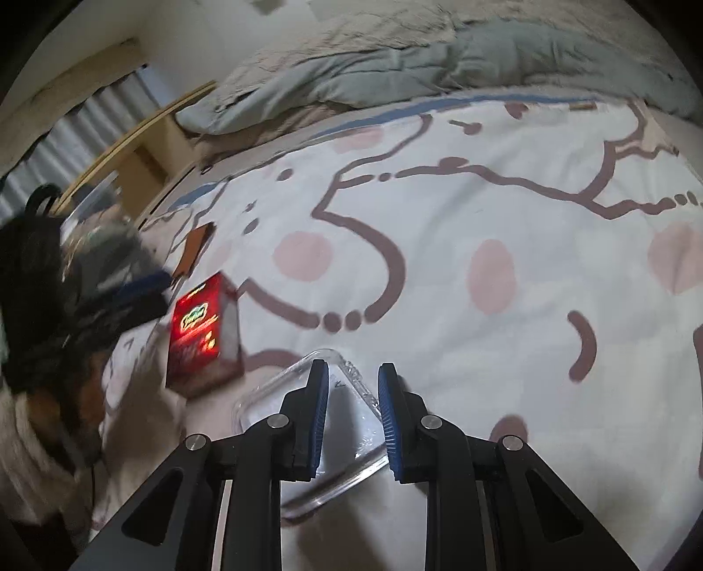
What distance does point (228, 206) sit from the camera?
1.120ft

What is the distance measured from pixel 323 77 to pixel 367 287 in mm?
577

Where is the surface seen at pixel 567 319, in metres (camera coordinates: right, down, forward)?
(0.098, 0.008, 0.096)

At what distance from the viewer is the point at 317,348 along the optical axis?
14.6 cm

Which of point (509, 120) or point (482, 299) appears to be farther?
point (509, 120)

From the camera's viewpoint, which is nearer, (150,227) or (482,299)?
(482,299)

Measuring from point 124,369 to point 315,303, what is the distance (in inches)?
11.02

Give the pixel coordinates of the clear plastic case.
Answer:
(347,457)

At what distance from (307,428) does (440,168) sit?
0.671ft

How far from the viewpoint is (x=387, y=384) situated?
0.332 feet

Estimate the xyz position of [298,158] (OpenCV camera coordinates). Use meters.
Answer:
(-0.069, -0.181, 0.303)

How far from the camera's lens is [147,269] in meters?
0.370

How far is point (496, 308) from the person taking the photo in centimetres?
11.7

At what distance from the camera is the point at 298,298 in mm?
177

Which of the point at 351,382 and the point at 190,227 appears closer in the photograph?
the point at 351,382

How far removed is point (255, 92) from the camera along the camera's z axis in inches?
19.76

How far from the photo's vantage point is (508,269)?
125mm

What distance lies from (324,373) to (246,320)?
9.4cm
